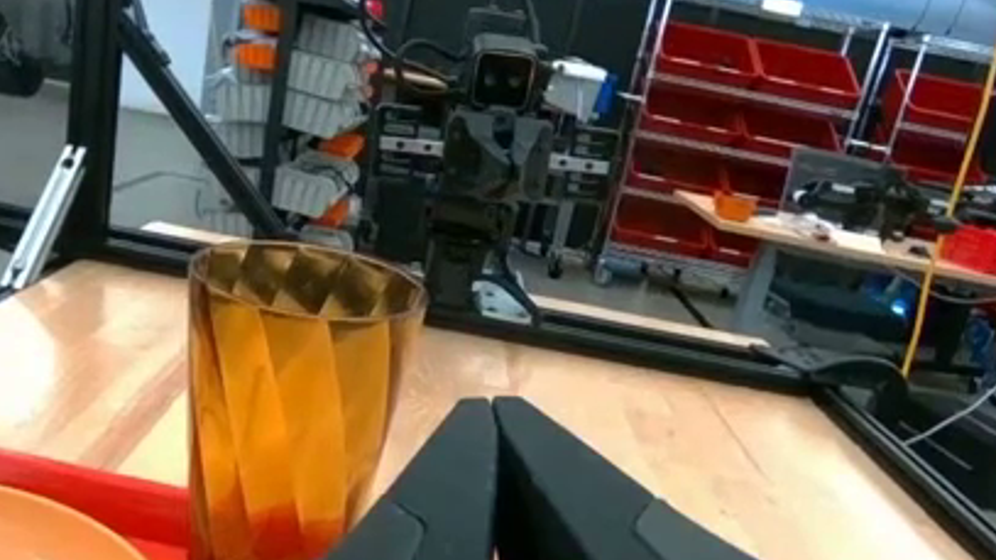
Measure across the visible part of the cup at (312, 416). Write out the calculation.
True size ≈ 7.2 cm
Edge pixels: (192, 416), (390, 416)
Size in the image = 390 - 192 = 198 px
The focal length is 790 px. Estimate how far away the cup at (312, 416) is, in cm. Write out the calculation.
Depth = focal length × true size / size in the image = 790 × 7.2 / 198 = 28.7 cm
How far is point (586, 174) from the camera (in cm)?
60.9
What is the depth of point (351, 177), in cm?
297.4
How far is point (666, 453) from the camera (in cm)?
57.2
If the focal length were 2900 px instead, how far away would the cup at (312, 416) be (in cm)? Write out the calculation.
Depth = focal length × true size / size in the image = 2900 × 7.2 / 198 = 105.5 cm
